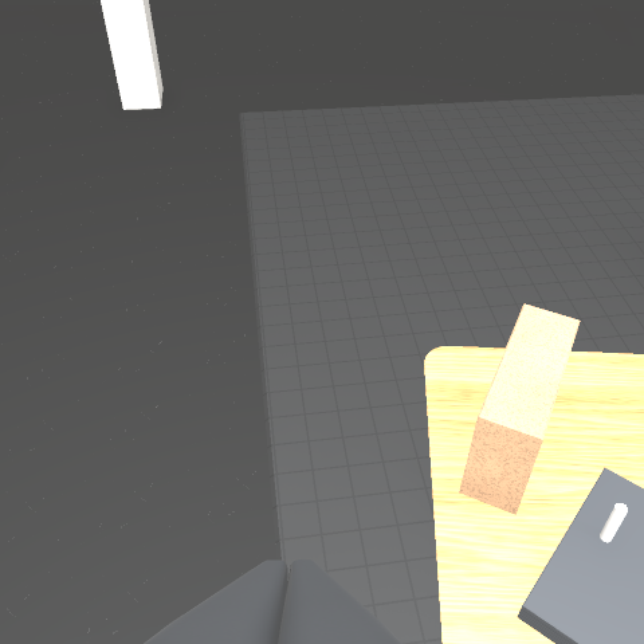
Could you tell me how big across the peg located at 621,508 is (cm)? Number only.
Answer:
0.5
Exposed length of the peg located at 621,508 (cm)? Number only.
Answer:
2.2
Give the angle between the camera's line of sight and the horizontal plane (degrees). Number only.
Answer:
43
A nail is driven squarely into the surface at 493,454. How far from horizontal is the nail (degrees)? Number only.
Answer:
0
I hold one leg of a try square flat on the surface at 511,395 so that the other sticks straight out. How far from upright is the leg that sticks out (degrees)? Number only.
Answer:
0
